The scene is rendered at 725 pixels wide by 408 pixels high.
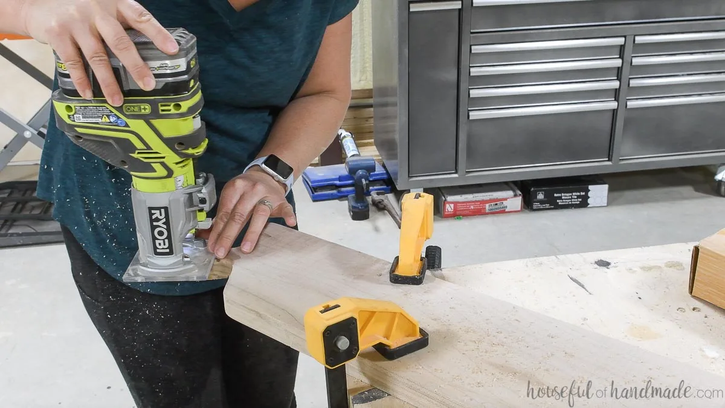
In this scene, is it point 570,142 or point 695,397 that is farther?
point 570,142

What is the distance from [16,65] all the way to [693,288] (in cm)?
296

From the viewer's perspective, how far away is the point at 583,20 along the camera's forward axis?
258 centimetres

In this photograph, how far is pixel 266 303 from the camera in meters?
0.82

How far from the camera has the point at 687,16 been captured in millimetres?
2652

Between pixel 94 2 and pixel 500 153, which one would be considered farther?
pixel 500 153

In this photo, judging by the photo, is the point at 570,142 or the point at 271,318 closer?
the point at 271,318

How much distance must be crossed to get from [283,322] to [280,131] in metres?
0.38

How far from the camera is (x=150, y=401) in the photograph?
1071 mm

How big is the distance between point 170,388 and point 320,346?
0.55m

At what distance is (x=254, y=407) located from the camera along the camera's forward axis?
3.82ft

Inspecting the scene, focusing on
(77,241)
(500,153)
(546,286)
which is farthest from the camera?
(500,153)

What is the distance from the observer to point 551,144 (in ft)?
9.18

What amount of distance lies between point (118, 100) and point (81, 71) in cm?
5

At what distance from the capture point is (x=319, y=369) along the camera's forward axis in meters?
1.99

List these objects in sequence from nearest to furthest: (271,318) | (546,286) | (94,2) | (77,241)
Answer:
(94,2), (271,318), (77,241), (546,286)

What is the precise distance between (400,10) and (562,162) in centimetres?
105

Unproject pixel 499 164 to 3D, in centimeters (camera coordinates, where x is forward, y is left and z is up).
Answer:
(281, -63, 18)

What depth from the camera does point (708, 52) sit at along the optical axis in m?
2.75

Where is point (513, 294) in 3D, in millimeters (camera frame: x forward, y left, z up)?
(1179, -289, -174)

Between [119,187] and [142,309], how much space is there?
208 millimetres

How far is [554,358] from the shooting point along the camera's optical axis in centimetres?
71

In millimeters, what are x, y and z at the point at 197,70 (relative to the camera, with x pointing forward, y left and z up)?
(764, 205, 166)
